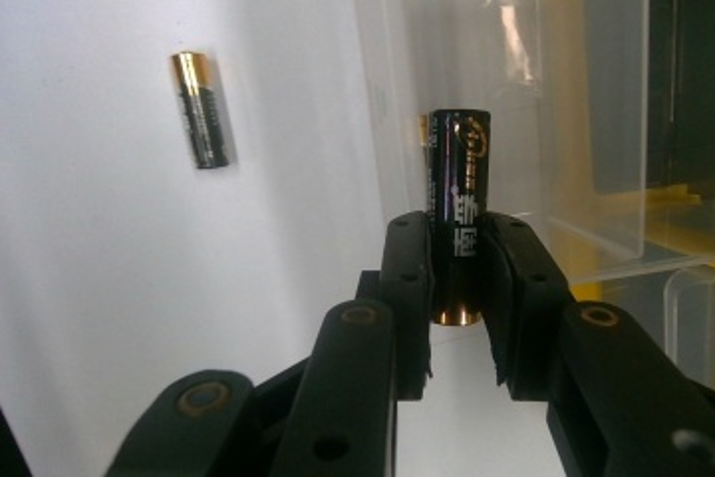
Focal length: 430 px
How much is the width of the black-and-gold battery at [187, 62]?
13 millimeters
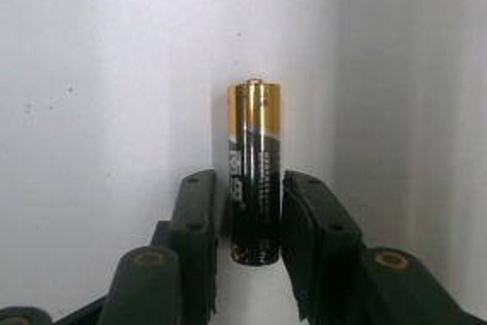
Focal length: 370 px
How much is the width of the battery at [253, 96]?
13 millimeters
